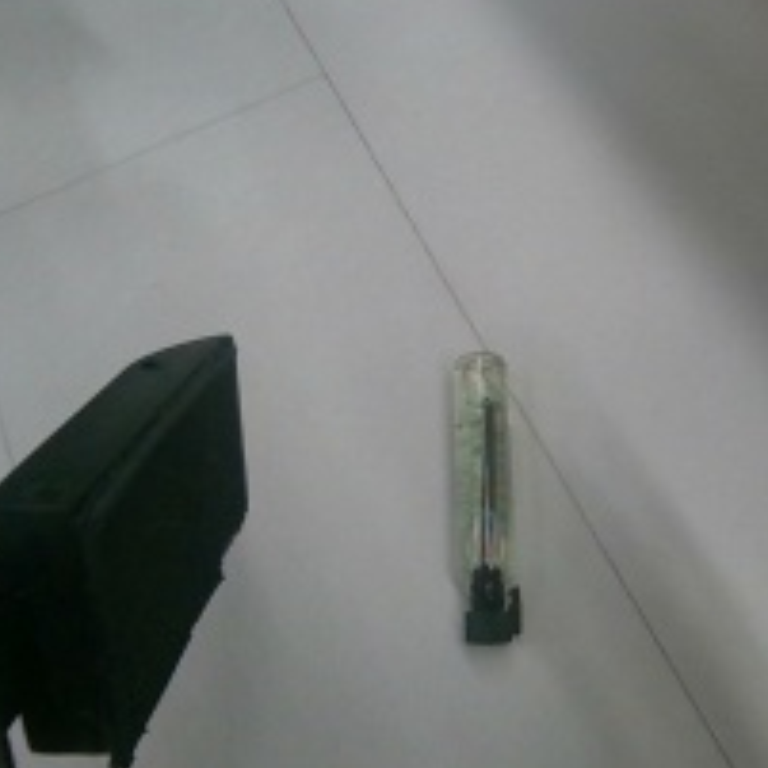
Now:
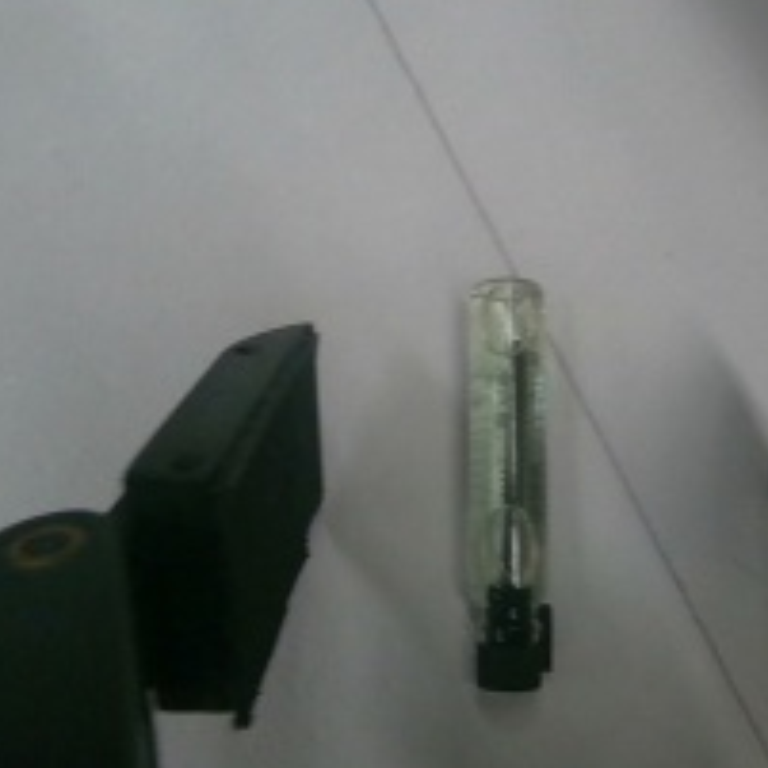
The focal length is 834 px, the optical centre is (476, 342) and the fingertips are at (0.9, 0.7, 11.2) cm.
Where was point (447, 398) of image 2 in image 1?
[440, 443]
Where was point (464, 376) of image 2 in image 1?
[451, 426]
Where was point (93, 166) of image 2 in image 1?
[182, 292]
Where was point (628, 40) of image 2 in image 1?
[564, 182]
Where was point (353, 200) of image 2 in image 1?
[367, 307]
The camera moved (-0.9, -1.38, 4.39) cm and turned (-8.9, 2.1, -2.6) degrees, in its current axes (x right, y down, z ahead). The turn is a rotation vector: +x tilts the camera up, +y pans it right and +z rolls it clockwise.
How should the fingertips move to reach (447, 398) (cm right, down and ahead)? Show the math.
In image 1: (440, 443)
Lens distortion: small
Without the rotation = (440, 443) rotated by (8.9, -2.1, 2.6) degrees = (408, 311)
Shift in y = 311 - 398 = -87 px
Pixels from centre = 311 - 342 = -31 px
Depth = (focal length * move down - pixels from centre * move ahead) / shift = (834 * (-1.38) - (-31) * 4.39) / (-87) = (-1150.92 - (-136.09)) / (-87) = -1014.83 / (-87) = 11.7 cm
Right of the camera = (x - centre x) * depth / focal length = (447 - 476) * 11.7 / 834 = -0.4 cm
Down from the camera = (y - centre y) * depth / focal length = (398 - 342) * 11.7 / 834 = 0.8 cm
From the fingertips = (right, down, depth) - fingertips = (-0.4, 0.8, 11.7) - (0.9, 0.7, 11.2) = (-1.3, 0.1, 0.5) cm
Is that point where the fingertips would close? yes
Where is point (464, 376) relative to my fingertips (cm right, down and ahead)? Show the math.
In image 1: (451, 426)
Lens distortion: small
Without the rotation = (451, 426) rotated by (8.9, -2.1, 2.6) degrees = (420, 294)
Shift in y = 294 - 376 = -82 px
Pixels from centre = 294 - 342 = -48 px
Depth = (focal length * move down - pixels from centre * move ahead) / shift = (834 * (-1.38) - (-48) * 4.39) / (-82) = (-1150.92 - (-210.72)) / (-82) = -940.2 / (-82) = 11.5 cm
Right of the camera = (x - centre x) * depth / focal length = (464 - 476) * 11.5 / 834 = -0.2 cm
Down from the camera = (y - centre y) * depth / focal length = (376 - 342) * 11.5 / 834 = 0.5 cm
From the fingertips = (right, down, depth) - fingertips = (-0.2, 0.5, 11.5) - (0.9, 0.7, 11.2) = (-1.1, -0.2, 0.3) cm
Is that point where the fingertips would close? yes
